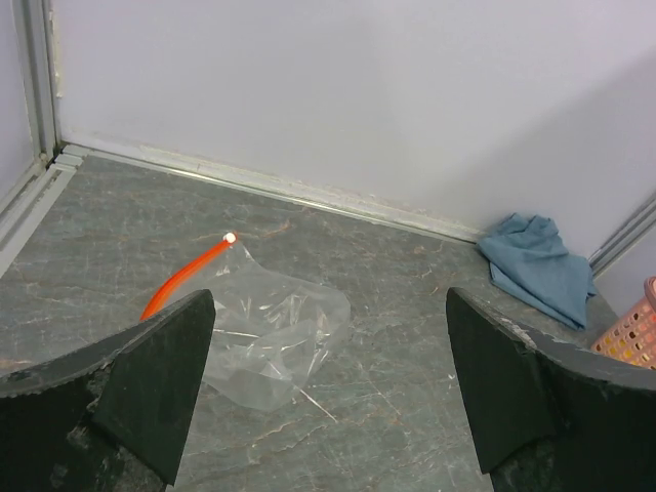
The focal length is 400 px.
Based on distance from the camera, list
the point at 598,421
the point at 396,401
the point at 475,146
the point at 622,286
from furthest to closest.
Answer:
the point at 622,286 → the point at 475,146 → the point at 396,401 → the point at 598,421

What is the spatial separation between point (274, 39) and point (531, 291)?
2.181ft

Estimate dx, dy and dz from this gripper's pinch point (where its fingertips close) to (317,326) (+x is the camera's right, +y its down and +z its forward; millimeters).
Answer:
(-22, 94, 412)

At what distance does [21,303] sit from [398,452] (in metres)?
0.46

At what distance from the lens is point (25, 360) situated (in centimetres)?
39.9

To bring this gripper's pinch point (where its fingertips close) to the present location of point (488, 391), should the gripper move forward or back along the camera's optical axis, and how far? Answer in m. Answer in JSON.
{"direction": "back", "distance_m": 0.041}

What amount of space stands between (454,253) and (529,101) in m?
0.31

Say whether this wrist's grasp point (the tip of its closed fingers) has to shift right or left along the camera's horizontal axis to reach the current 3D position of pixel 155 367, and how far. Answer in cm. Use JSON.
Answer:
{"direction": "left", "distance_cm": 4.2}

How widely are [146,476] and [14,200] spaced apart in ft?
2.04

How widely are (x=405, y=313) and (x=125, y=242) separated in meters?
0.43

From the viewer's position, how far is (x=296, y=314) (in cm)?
56.5

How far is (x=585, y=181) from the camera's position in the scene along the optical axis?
2.753 feet

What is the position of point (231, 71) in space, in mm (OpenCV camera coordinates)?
(-163, -275, 629)

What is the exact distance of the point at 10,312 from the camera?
42.8cm

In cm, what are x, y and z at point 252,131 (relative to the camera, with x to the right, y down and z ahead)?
(-14.3, -19.9, 70.1)

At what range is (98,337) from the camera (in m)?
0.44

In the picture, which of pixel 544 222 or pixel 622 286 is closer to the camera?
pixel 544 222

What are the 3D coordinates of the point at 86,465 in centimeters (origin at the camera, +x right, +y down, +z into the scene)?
(-4.5, 4.0, 7.2)

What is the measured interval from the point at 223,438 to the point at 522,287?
2.106ft

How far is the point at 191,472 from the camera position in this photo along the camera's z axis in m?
0.38

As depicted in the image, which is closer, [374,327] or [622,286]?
[374,327]

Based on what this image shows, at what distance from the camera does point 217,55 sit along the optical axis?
61.2cm

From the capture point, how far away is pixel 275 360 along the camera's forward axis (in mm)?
497

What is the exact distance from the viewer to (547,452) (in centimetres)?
7.9

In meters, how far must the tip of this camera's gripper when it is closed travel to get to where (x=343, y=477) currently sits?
0.36

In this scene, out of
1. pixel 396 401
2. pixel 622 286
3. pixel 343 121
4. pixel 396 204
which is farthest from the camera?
pixel 622 286

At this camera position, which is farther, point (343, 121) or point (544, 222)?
point (544, 222)
